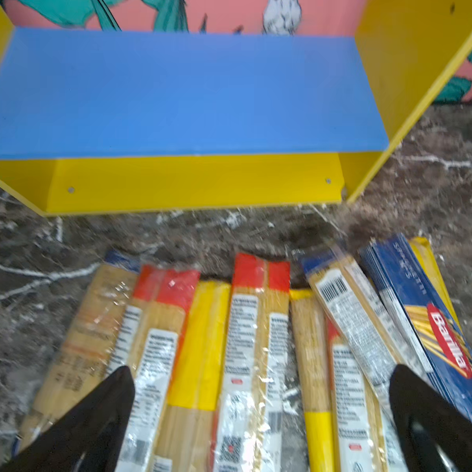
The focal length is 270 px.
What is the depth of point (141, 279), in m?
0.347
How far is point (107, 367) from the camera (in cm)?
30.8
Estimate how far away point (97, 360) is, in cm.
31.5
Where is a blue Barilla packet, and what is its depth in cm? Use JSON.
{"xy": [412, 300], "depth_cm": 33.9}
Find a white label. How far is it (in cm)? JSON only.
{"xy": [354, 443], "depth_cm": 28.9}
